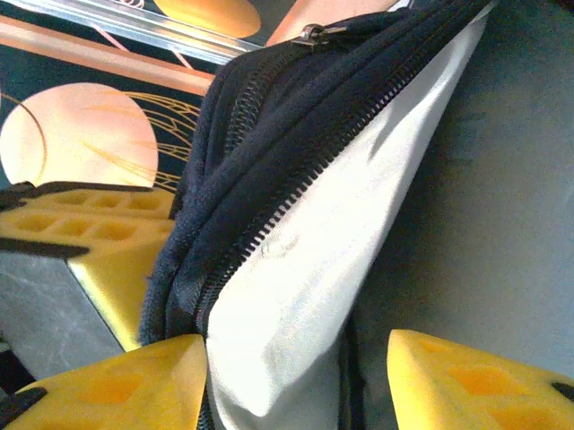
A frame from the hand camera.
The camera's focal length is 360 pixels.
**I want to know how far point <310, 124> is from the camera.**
8.3 cm

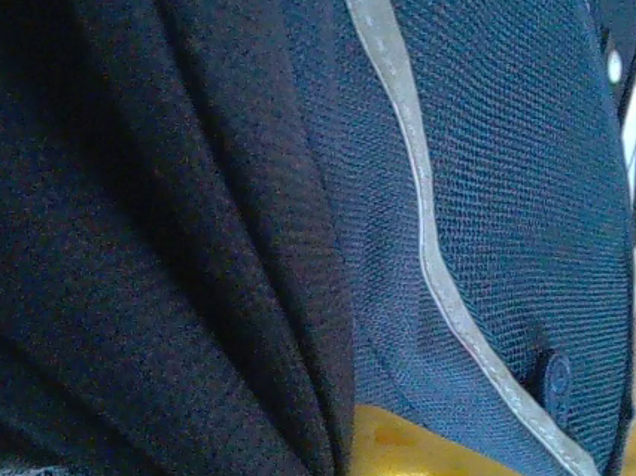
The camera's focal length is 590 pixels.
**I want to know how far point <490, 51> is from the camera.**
14.3 cm

